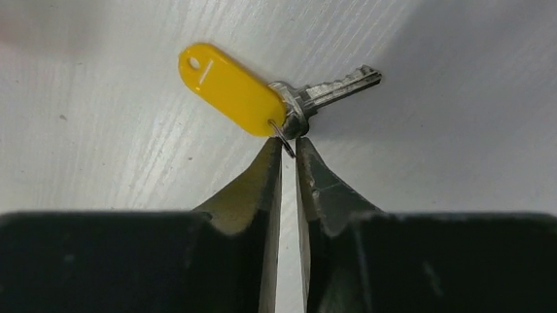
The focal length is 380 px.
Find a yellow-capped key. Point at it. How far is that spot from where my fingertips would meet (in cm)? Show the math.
Where the fingertips would meet: at (288, 144), depth ≈ 14.9 cm
Yellow-capped key: at (231, 89), depth ≈ 15.1 cm
Ahead = object depth − fingertip depth = 15.1 − 14.9 = 0.2 cm
Right of the fingertips ≈ -2.3 cm
Down from the fingertips ≈ -2.1 cm
Straight-line distance = √(ahead² + right² + down²) = √(0.2² + (-2.3)² + (-2.1)²) = 3.1 cm
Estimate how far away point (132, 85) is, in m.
0.166
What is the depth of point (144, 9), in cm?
14.6
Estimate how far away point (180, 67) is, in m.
0.154
